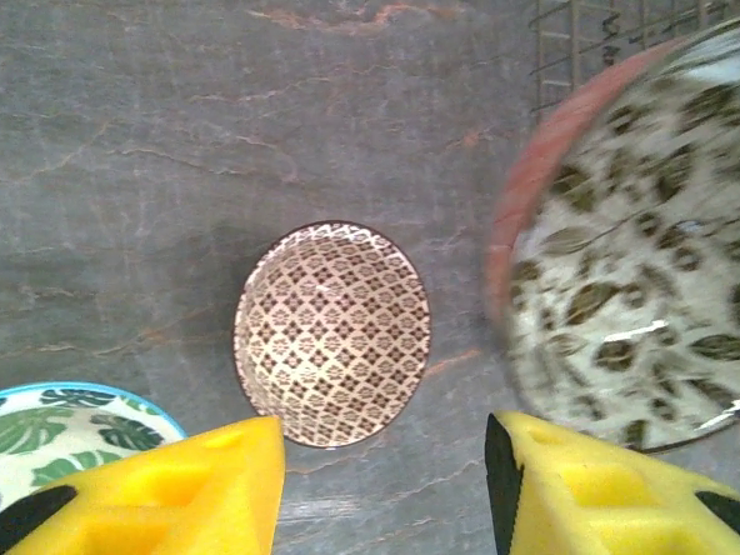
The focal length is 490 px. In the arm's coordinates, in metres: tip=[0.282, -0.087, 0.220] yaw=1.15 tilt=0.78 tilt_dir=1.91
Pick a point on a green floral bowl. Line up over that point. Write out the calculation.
Green floral bowl: at (49, 430)
Going straight down, the gripper lands at: (163, 340)
Offset right in the picture ≈ -0.051 m
Offset up in the picture ≈ -0.032 m
Picture right, in the arm's axes = (cos(yaw), sin(yaw)) = (cos(1.15), sin(1.15)) = (0.408, 0.913)
Picture up, in the arm's axes = (-sin(yaw), cos(yaw)) = (-0.913, 0.408)
Move = offset right * picture right + offset up * picture up = -0.051 * (0.408, 0.913) + (-0.032) * (-0.913, 0.408) = (0.008, -0.060) m
New position = tip + move = (0.282, -0.087) + (0.008, -0.060) = (0.290, -0.147) m
Length of the move = sqrt(0.008^2 + (-0.060)^2) = 0.061 m
Lined up before the move (within 0.02 m)? 0.061 >= 0.02, so no
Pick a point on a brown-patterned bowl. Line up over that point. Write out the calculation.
Brown-patterned bowl: at (331, 326)
Going straight down, the gripper lands at: (163, 340)
Offset right in the picture ≈ 0.091 m
Offset up in the picture ≈ 0.003 m
Picture right, in the arm's axes = (cos(yaw), sin(yaw)) = (cos(1.15), sin(1.15)) = (0.408, 0.913)
Picture up, in the arm's axes = (-sin(yaw), cos(yaw)) = (-0.913, 0.408)
Move = offset right * picture right + offset up * picture up = 0.091 * (0.408, 0.913) + 0.003 * (-0.913, 0.408) = (0.034, 0.084) m
New position = tip + move = (0.282, -0.087) + (0.034, 0.084) = (0.316, -0.003) m
Length of the move = sqrt(0.034^2 + 0.084^2) = 0.091 m
Lined up before the move (within 0.02 m)? 0.091 >= 0.02, so no
